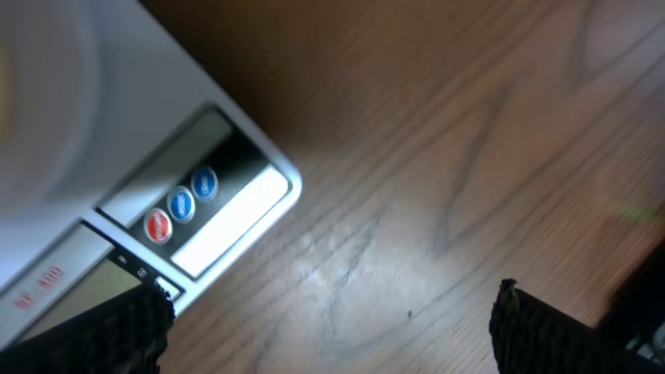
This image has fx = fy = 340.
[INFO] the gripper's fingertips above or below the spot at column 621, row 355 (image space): above
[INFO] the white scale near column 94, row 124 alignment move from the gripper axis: left 3.8 inches, up 1.4 inches
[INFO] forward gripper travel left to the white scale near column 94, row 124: 2.4 inches
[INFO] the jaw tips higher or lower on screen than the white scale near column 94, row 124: lower
